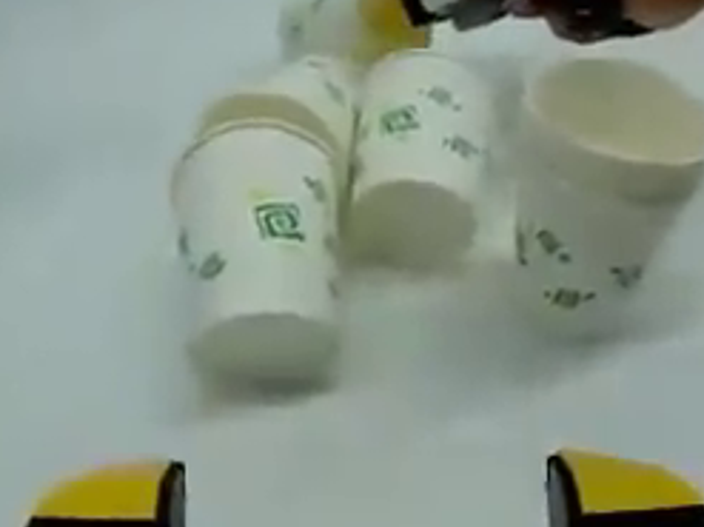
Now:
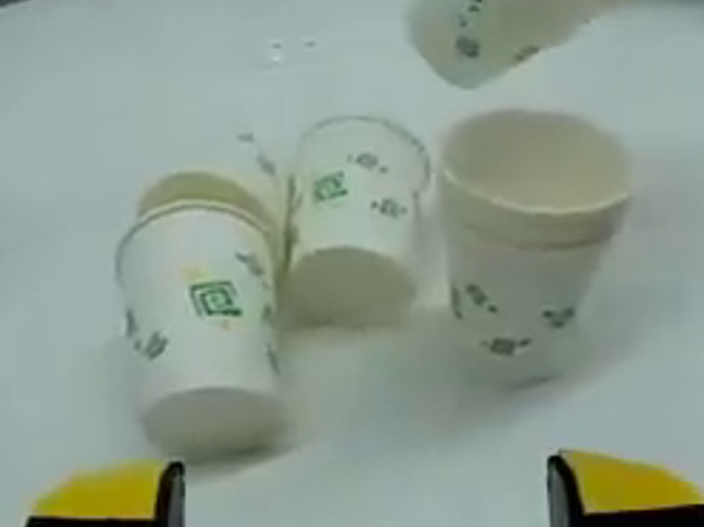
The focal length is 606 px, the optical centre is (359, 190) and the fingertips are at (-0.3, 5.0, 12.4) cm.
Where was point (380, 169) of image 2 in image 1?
[453, 106]
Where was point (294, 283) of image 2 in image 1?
[357, 214]
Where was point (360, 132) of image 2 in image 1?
[433, 67]
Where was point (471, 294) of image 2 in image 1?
[541, 240]
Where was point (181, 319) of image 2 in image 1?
[242, 240]
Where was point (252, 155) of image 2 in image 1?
[320, 80]
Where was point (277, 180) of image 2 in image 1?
[345, 108]
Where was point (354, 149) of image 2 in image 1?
[427, 83]
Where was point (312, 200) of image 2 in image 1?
[380, 131]
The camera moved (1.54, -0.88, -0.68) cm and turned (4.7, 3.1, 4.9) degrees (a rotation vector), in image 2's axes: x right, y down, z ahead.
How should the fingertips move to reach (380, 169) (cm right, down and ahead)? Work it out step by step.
Same point in image 1: (453, 106)
Lens distortion: small
Corrected for the turn = (453, 106) rotated by (-4.7, -3.1, -4.9) degrees = (414, 150)
Parallax in x = 414 - 380 = 34 px
Pixels from centre = 414 - 359 = 55 px
Depth = (focal length * move right - pixels from centre * move ahead) / parallax = (606 * 1.54 - 55 * (-0.68)) / 34 = (933.24 - (-37.4)) / 34 = 970.64 / 34 = 28.5 cm
Right of the camera = (x - centre x) * depth / focal length = (380 - 359) * 28.5 / 606 = 1.0 cm
Down from the camera = (y - centre y) * depth / focal length = (169 - 190) * 28.5 / 606 = -1.0 cm
Offset = (right, down, depth) - fingertips = (1.0, -1.0, 28.5) - (-0.3, 5.0, 12.4) = (1.3, -6.0, 16.1) cm
Between the fingers? no
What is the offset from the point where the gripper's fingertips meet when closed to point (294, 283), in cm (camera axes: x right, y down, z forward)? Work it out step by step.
Same point in image 1: (357, 214)
Lens distortion: small
Corrected for the turn = (357, 214) rotated by (-4.7, -3.1, -4.9) degrees = (328, 266)
Parallax in x = 328 - 294 = 34 px
Pixels from centre = 328 - 359 = -31 px
Depth = (focal length * move right - pixels from centre * move ahead) / parallax = (606 * 1.54 - (-31) * (-0.68)) / 34 = (933.24 - 21.08) / 34 = 912.16 / 34 = 26.8 cm
Right of the camera = (x - centre x) * depth / focal length = (294 - 359) * 26.8 / 606 = -2.9 cm
Down from the camera = (y - centre y) * depth / focal length = (283 - 190) * 26.8 / 606 = 4.1 cm
Offset = (right, down, depth) - fingertips = (-2.9, 4.1, 26.8) - (-0.3, 5.0, 12.4) = (-2.6, -0.9, 14.4) cm
Between the fingers? no
